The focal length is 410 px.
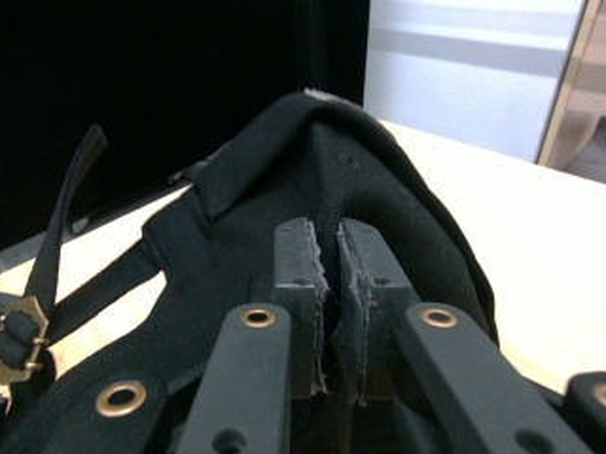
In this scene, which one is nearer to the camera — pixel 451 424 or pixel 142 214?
pixel 451 424

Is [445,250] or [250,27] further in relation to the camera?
[250,27]

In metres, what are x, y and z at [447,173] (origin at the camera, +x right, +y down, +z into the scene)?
(0.158, -0.059, 0.456)

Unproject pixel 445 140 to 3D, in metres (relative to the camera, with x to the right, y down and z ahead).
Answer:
(0.178, -0.108, 0.520)

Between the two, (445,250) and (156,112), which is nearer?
(445,250)

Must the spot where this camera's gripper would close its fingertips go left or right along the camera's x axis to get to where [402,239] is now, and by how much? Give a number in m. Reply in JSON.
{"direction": "right", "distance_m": 0.030}

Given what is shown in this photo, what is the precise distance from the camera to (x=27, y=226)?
3.844 feet

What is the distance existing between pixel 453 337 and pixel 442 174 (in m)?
0.413

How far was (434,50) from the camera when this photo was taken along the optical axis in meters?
1.325

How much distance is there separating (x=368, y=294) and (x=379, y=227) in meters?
0.061

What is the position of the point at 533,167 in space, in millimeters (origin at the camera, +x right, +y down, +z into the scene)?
(250, -65, 456)

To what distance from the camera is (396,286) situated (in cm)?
7.9

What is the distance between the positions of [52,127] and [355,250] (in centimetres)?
126.8

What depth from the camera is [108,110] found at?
1.196m

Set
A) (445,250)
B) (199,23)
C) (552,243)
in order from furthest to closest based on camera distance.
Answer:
1. (199,23)
2. (552,243)
3. (445,250)

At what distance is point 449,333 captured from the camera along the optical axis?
0.218ft

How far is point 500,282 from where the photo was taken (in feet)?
1.038

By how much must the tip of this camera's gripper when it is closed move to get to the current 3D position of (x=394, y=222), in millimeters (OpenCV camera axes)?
(26, -8, 28)

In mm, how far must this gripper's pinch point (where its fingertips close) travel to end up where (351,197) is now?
22

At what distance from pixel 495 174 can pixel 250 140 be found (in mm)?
355

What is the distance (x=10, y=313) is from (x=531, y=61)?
54.78 inches

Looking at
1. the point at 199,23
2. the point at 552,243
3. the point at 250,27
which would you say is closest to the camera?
the point at 552,243

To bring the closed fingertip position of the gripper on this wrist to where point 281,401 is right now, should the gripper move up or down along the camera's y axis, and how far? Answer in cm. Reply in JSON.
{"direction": "down", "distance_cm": 1.6}

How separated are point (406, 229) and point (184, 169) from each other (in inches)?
55.96

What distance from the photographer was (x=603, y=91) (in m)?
1.165

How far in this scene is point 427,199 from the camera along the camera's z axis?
16.2 cm

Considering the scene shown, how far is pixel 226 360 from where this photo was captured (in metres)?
0.060
